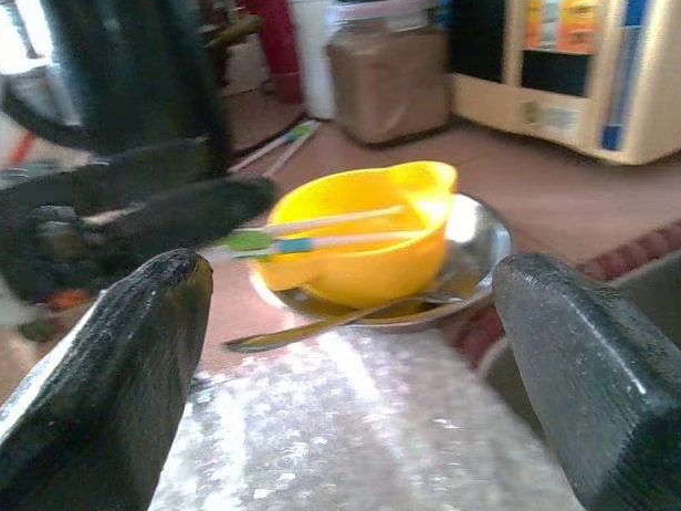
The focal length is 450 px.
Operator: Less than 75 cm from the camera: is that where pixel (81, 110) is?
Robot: yes
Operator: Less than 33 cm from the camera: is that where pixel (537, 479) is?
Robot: yes
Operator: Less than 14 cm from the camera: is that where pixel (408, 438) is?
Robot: no
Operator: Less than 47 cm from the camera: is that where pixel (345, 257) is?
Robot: yes
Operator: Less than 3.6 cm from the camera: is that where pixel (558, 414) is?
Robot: no
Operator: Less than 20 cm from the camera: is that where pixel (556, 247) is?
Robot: no
